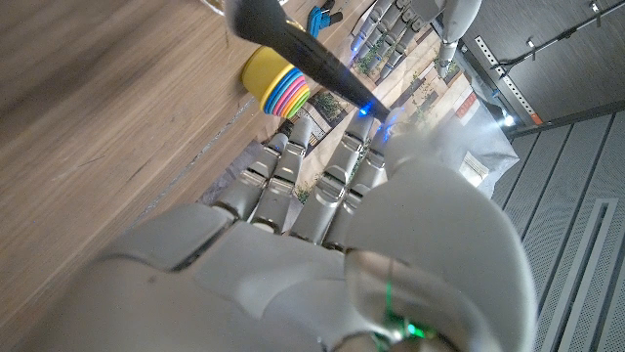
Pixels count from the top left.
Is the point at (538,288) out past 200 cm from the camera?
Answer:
no
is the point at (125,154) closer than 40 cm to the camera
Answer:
yes
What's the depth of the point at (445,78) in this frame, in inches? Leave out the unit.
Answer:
35
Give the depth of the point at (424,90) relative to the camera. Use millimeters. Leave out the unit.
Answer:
848
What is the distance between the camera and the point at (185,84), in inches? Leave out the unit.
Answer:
8
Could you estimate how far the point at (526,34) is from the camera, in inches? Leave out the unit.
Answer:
59
